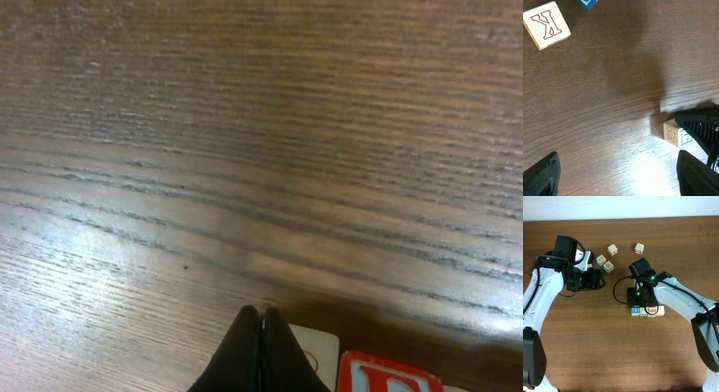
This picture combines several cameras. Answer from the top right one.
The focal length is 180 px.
Distance from the claw tips to the end block at x=674, y=132 is estimated at 168 mm.
